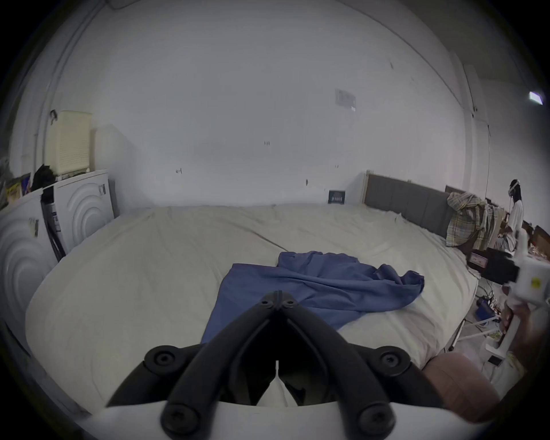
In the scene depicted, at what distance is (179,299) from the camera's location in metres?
0.33

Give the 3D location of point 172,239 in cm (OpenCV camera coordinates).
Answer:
(-42.3, 7.9, 58.4)

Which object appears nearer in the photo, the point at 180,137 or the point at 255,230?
the point at 255,230

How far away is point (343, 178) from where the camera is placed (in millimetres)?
1347

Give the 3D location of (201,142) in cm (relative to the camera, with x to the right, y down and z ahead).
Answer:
(-52.1, -54.9, 99.0)

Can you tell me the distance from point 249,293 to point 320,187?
1.14 metres

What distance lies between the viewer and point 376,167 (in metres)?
1.40

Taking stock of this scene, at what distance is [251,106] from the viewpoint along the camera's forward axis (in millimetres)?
981

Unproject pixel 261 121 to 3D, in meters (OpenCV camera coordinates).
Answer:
(-0.101, -0.715, 1.040)

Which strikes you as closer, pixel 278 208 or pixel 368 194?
pixel 278 208

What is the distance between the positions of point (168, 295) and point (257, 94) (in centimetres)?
128.3

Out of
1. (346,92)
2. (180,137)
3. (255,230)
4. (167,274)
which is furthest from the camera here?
(346,92)

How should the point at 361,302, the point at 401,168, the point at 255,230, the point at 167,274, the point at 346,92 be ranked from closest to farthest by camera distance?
the point at 361,302, the point at 167,274, the point at 255,230, the point at 346,92, the point at 401,168

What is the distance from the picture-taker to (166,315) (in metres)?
0.28

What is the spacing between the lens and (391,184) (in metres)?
1.04

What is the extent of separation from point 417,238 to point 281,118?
3.937ft

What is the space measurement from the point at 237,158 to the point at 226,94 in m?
0.51

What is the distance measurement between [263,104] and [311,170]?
632mm

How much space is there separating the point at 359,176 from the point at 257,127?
1010 mm

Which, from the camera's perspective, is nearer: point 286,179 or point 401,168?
point 286,179

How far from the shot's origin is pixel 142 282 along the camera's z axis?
1.134 ft

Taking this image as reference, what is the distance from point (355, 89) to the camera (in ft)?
3.52

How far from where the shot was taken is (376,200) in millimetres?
1200
